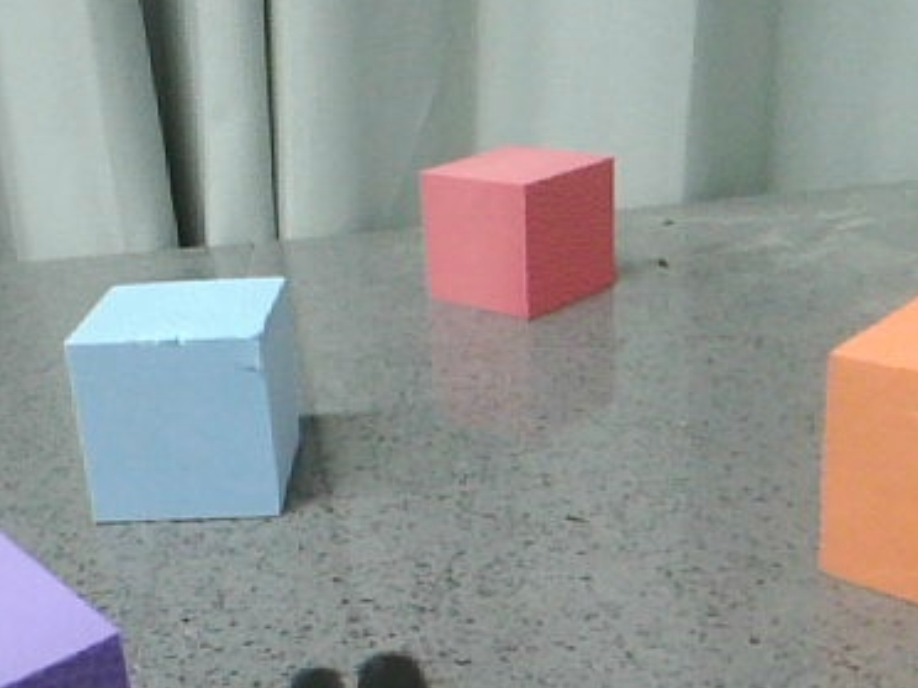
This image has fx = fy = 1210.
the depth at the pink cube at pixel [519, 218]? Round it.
51 cm

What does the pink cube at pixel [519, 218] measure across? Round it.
8 cm

